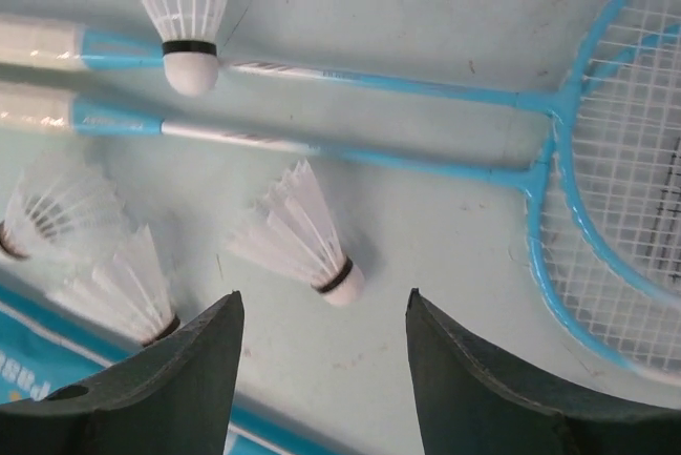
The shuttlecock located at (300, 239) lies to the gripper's left.
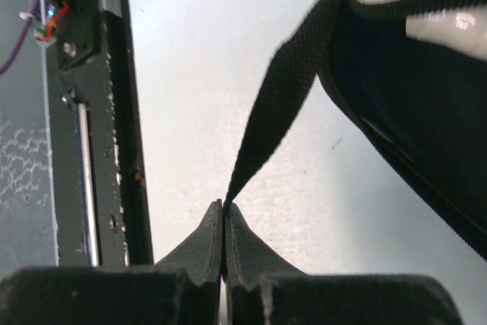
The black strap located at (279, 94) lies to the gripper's right.
